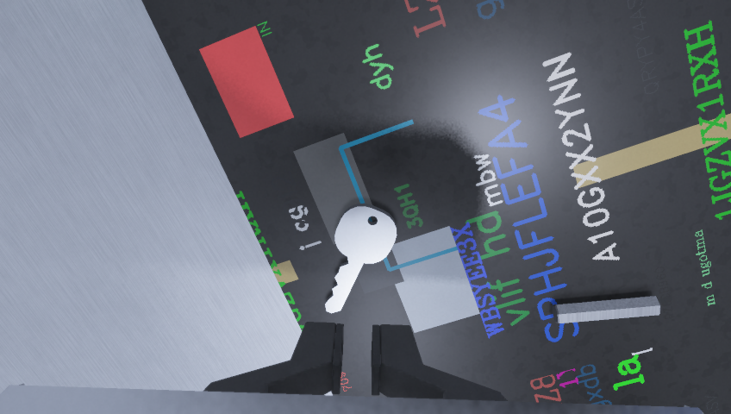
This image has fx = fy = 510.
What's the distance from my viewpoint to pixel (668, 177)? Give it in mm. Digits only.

198

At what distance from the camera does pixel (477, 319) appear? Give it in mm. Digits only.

224

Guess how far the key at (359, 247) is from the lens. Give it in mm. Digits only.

210

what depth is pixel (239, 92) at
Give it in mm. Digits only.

194

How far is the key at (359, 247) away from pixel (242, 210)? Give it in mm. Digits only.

51

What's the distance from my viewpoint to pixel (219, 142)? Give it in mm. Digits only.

201

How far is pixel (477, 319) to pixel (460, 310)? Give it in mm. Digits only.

9

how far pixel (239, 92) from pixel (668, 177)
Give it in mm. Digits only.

170

